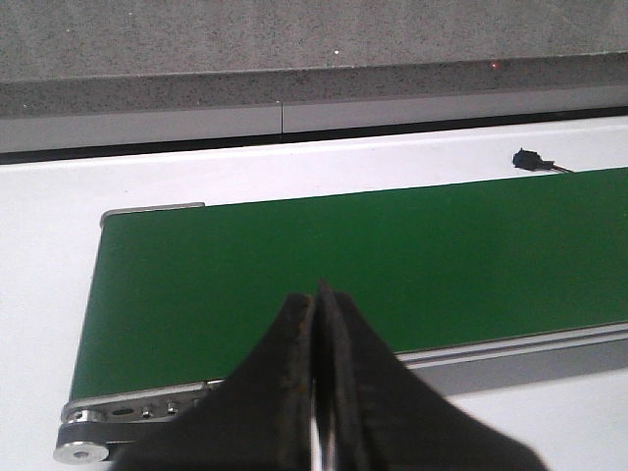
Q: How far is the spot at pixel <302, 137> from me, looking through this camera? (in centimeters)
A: 57.2
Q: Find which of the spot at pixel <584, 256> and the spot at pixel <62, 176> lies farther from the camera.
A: spot at pixel <62, 176>
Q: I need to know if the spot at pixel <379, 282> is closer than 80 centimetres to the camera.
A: yes
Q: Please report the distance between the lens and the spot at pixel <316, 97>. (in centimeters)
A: 52.8
